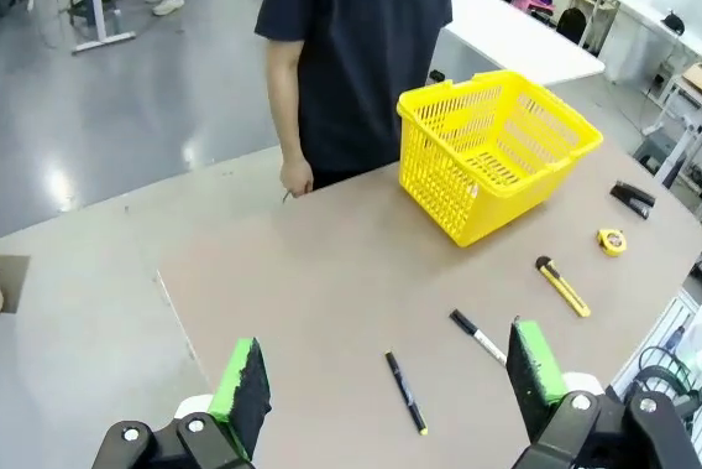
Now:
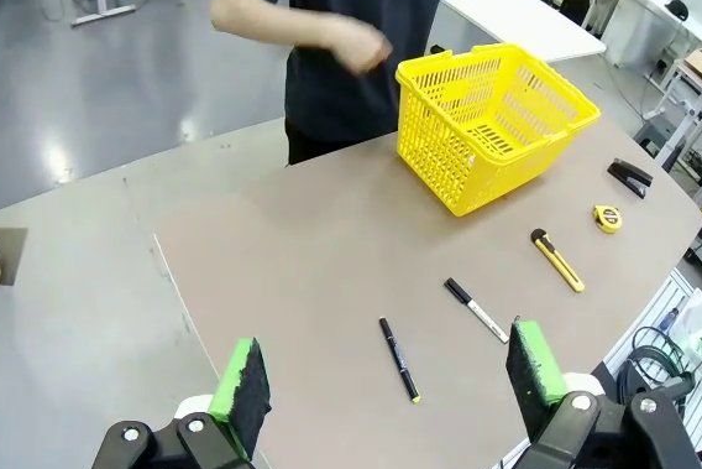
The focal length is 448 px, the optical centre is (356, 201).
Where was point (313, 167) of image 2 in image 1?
[318, 198]
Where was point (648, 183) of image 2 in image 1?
[651, 204]
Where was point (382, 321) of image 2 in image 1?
[388, 355]
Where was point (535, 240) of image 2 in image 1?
[540, 267]
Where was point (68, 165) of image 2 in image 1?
[70, 193]
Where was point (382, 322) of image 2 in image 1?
[388, 356]
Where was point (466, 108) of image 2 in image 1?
[467, 136]
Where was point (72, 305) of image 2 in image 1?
[75, 334]
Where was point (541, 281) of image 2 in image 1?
[547, 308]
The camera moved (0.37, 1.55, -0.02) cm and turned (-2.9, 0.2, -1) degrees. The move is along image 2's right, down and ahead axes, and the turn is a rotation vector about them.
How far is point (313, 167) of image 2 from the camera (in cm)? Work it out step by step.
In image 1: (318, 198)
Lens distortion: small
Without the rotation = (318, 198) rotated by (2.9, -0.2, 1) degrees = (317, 175)
Shift in y = 175 - 167 = 8 px, too small to triangulate
Depth by eye ~ 81.0 cm
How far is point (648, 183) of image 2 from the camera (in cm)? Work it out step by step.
In image 1: (651, 204)
Lens distortion: too large to triangulate
Depth by eye ~ 92.2 cm
